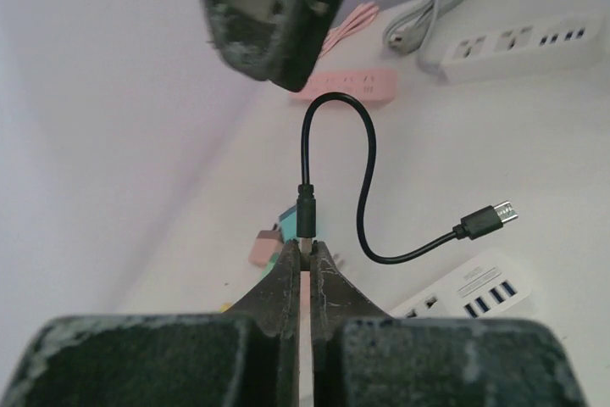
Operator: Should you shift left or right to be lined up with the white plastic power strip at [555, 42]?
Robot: right
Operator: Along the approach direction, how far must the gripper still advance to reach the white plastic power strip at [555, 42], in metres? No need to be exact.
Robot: 0.27
